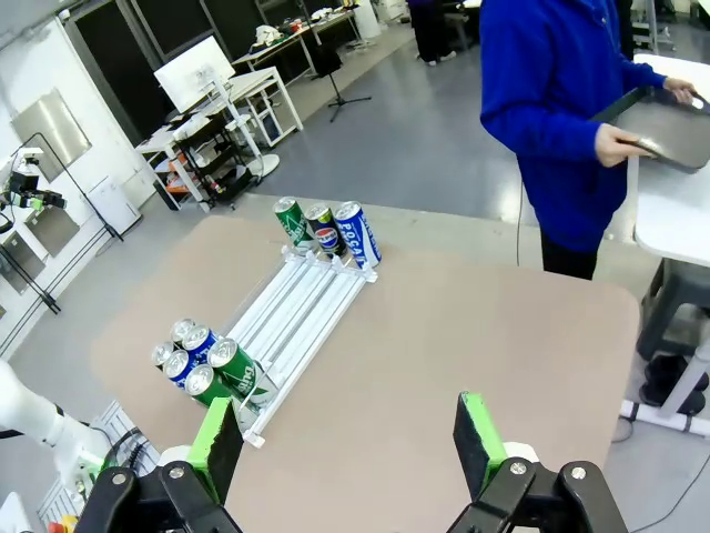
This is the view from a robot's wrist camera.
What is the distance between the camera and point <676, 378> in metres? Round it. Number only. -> 1.0
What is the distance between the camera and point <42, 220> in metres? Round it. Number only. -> 3.3
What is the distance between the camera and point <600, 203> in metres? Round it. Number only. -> 0.8
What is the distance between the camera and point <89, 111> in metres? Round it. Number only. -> 3.4
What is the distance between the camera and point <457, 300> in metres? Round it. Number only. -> 0.7
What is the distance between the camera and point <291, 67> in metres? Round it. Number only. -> 4.9
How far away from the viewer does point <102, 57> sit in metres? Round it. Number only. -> 3.3
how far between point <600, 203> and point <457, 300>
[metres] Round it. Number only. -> 0.5
